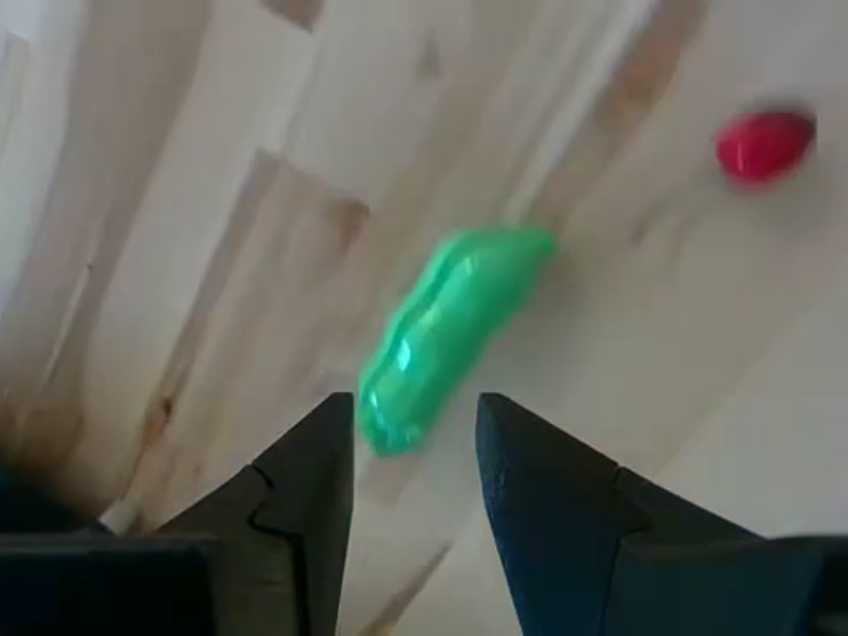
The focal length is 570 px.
The off-center distance of the red cherry at column 764, row 142 from the gripper centerline is 9.9 centimetres to the right.
Your fingertips get to the green pod at column 477, row 280 if you move the hand 2.0 centimetres to the right, 1.0 centimetres up and 6.6 centimetres forward.
From the look of it, the red cherry at column 764, row 142 is 15.8 centimetres from the camera.
